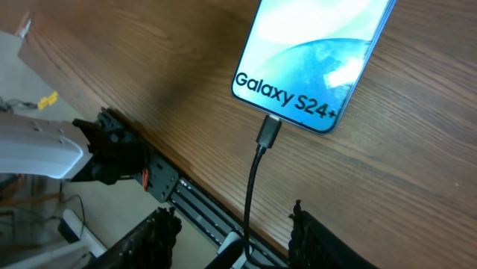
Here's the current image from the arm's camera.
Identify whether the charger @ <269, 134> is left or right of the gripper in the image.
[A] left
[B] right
[B]
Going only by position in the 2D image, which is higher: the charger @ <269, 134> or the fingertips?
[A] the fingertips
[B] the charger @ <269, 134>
[B]
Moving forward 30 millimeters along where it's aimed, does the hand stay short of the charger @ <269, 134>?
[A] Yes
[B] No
[A]
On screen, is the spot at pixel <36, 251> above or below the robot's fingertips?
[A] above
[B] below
[B]
